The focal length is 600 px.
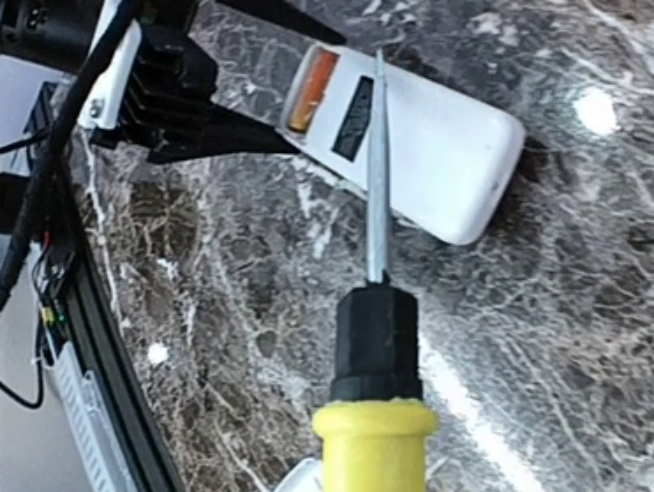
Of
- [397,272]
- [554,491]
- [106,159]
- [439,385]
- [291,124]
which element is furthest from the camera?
[106,159]

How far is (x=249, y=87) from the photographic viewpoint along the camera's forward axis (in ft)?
1.226

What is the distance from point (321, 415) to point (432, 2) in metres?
0.245

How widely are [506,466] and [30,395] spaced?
0.540 m

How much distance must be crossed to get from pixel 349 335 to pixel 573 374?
15.1cm

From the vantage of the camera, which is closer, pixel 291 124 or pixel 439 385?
pixel 439 385

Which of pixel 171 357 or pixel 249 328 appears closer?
pixel 249 328

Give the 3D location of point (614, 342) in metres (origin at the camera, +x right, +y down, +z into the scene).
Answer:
(0.103, 0.035, 0.199)

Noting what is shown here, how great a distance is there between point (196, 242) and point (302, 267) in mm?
105

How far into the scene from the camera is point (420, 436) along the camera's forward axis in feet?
0.273

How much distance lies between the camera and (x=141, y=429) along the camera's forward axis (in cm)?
41.6

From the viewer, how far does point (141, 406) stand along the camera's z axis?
42.0cm

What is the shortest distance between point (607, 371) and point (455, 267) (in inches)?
3.10

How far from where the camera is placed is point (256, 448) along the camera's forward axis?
12.81 inches

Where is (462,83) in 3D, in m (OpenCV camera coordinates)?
(0.060, -0.073, 0.260)

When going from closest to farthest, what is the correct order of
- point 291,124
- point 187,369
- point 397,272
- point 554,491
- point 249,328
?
point 554,491 → point 397,272 → point 291,124 → point 249,328 → point 187,369

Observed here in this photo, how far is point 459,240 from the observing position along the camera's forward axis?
8.81 inches

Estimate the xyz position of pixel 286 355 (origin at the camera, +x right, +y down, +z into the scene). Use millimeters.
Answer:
(-22, 58, 318)

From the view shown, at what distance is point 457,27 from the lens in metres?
0.265

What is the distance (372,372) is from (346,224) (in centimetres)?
21.5

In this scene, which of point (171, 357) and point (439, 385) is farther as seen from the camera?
point (171, 357)

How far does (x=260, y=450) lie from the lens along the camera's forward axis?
324 mm

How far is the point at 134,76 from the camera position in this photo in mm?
180
